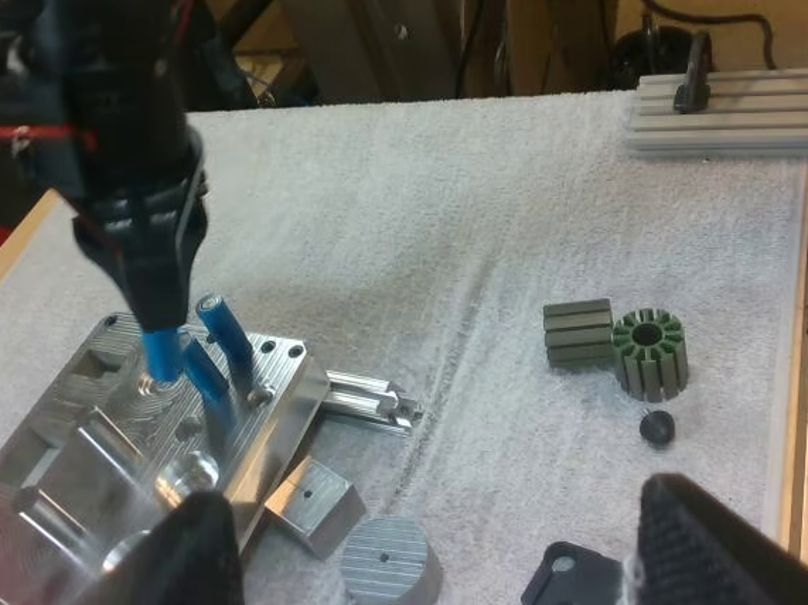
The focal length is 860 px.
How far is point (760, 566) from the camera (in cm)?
7.8
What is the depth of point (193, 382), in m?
0.534
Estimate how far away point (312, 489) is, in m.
0.507
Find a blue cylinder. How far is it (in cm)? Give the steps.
Pixel: (212, 308)
Opposite edges: (207, 295), (252, 384)
Span in the image = √((252 − 207)² + (384 − 295)²) = 100 px
Real span ≈ 6.3 cm
Depth = focal length × real span / span in the image = 860 × 6.3 / 100 = 54.2 cm
